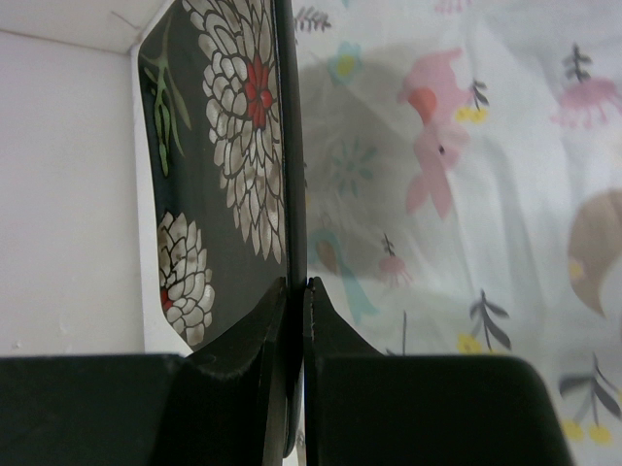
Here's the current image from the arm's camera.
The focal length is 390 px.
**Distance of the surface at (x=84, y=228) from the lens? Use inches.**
24.6 inches, roughly.

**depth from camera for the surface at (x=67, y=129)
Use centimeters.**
Estimated at 59.8 centimeters.

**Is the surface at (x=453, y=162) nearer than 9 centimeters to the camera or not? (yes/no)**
no

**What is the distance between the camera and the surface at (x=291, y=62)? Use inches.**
Close to 4.9 inches.

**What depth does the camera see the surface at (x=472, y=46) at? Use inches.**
Its depth is about 6.5 inches.

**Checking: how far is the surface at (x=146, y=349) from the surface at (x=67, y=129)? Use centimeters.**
38.8 centimeters or so.

